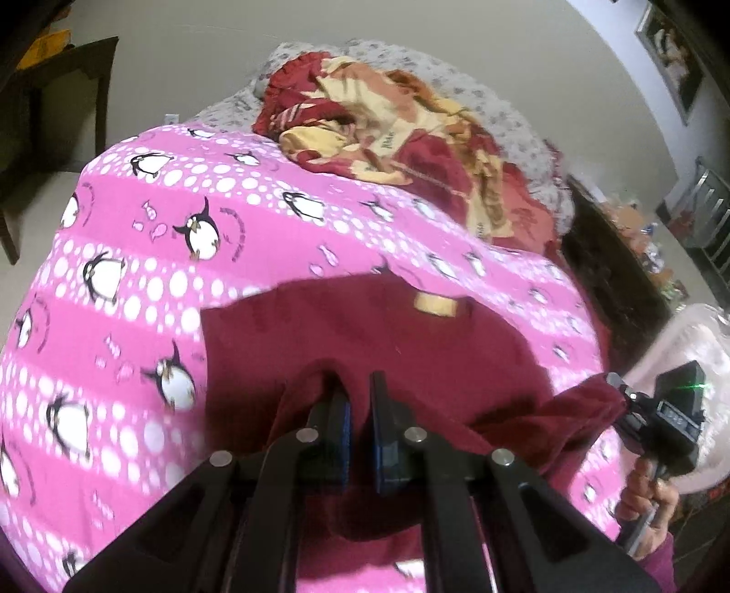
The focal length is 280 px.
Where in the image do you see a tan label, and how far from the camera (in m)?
[436,304], 0.291 m

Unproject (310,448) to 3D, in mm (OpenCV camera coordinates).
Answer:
(-15, 41, 73)

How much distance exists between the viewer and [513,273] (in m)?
0.51

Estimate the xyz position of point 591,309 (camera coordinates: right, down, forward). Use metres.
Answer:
(0.724, 0.011, 0.663)

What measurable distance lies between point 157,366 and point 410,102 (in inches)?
29.08

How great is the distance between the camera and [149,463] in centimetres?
14.2

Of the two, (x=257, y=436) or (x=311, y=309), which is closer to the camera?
(x=257, y=436)

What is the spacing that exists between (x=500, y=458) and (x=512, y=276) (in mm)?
514

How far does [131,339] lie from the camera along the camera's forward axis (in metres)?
0.18

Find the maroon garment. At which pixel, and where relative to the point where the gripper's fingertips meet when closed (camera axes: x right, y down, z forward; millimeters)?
[365, 338], offset (4, -4, 134)

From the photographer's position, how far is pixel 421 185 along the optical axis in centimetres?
66.2

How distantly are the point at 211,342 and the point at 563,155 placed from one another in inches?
60.21

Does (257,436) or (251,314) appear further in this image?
(251,314)

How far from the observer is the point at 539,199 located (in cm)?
88.1

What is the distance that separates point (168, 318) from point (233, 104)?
822 millimetres

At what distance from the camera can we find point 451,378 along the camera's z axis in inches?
11.17

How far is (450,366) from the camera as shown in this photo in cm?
28.7

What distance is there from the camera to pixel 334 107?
18.08 inches

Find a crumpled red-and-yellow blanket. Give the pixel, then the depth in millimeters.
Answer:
(402, 137), 591 millimeters

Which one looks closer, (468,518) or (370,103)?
(468,518)
